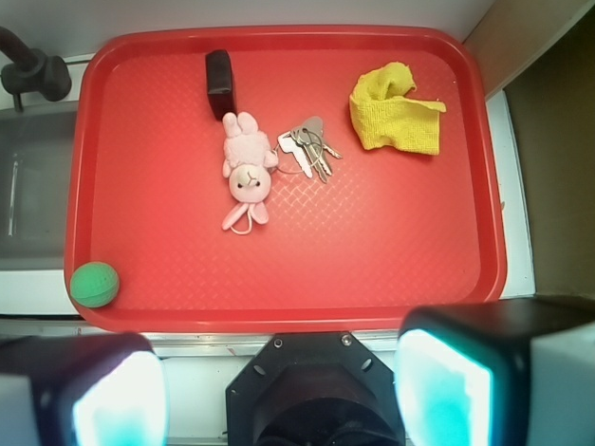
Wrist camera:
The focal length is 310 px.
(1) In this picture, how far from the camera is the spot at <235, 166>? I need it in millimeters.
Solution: That's 278 mm.
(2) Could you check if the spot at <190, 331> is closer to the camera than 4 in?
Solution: no
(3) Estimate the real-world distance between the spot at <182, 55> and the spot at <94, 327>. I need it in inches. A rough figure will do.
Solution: Just about 11 in.
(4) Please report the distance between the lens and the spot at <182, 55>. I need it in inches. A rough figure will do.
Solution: It's about 13 in away.
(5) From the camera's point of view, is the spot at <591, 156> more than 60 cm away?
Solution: no
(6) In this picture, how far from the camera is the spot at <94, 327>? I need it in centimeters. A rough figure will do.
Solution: Approximately 28 cm.
